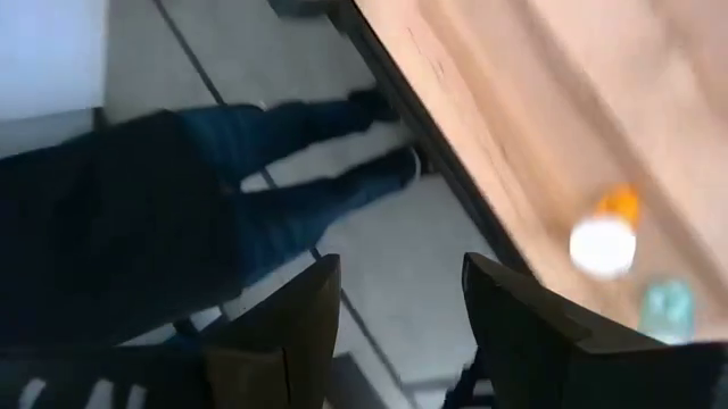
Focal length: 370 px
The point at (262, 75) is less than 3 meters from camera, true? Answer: yes
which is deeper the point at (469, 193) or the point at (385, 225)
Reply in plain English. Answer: The point at (385, 225) is more distant.
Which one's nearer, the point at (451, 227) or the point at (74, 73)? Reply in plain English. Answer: The point at (451, 227).
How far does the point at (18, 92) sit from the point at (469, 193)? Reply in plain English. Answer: Roughly 2.21 meters.
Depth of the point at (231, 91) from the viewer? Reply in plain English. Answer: 1.64 meters from the camera.
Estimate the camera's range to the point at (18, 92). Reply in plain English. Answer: Looks like 1.65 meters.
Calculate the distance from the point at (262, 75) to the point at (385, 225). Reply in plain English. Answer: I get 0.78 meters.
